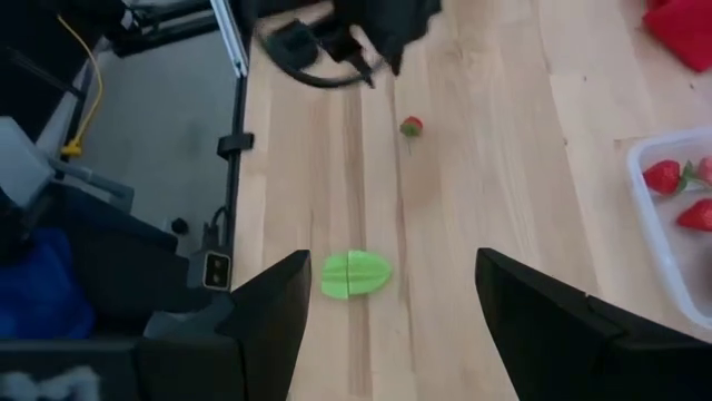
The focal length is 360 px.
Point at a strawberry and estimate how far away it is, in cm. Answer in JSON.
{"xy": [663, 179], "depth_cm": 34.5}
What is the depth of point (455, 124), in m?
0.447
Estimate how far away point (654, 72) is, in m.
0.397
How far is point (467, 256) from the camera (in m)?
0.395
